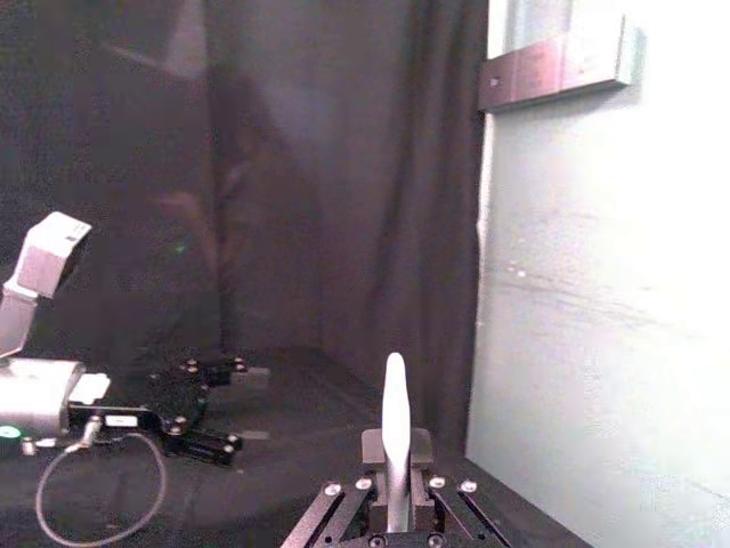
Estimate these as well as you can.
What's the extra depth of the point at (172, 332) beyond the point at (188, 513)?
405 millimetres
In the actual world, the point at (128, 169) is how far from the point at (536, 397)?
798 millimetres
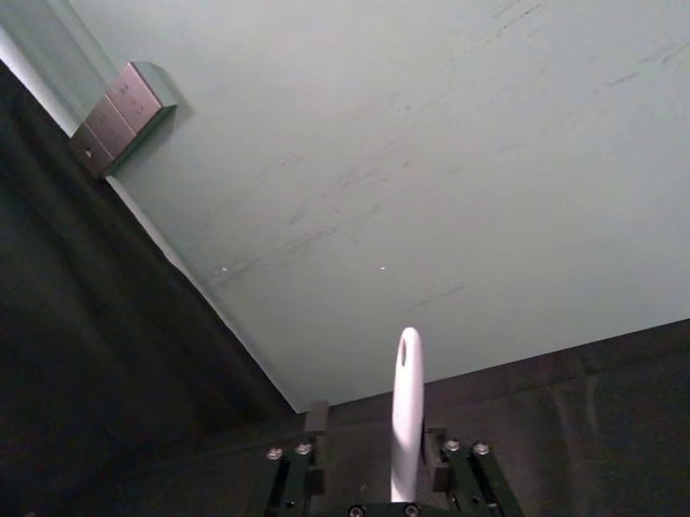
In the actual world, the wall socket plate near (122, 115) is how far from the point at (153, 232)?
254 millimetres
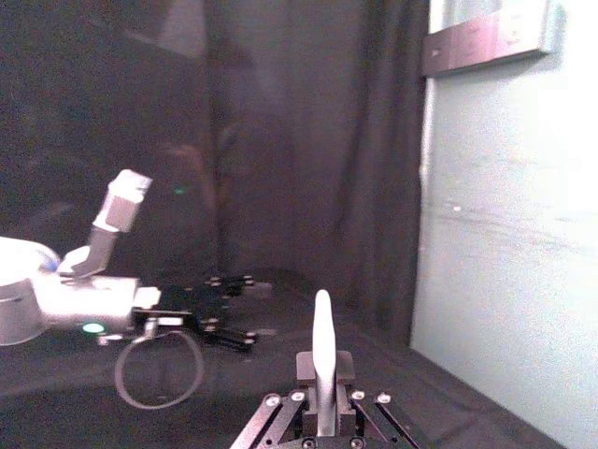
In the actual world, the point at (394, 66) is how far from the point at (507, 181)?
366 millimetres
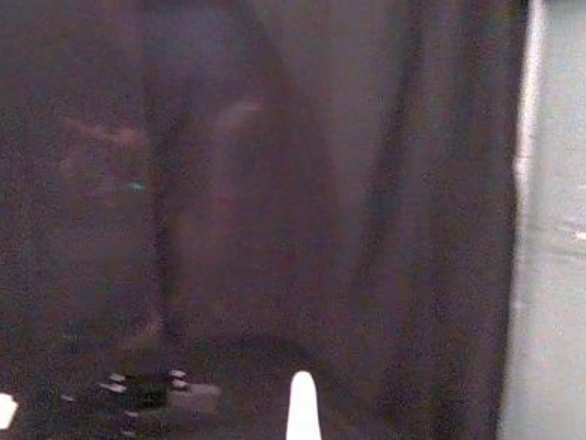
In the actual world, the point at (434, 133) is how far from the point at (410, 299)?
238 millimetres
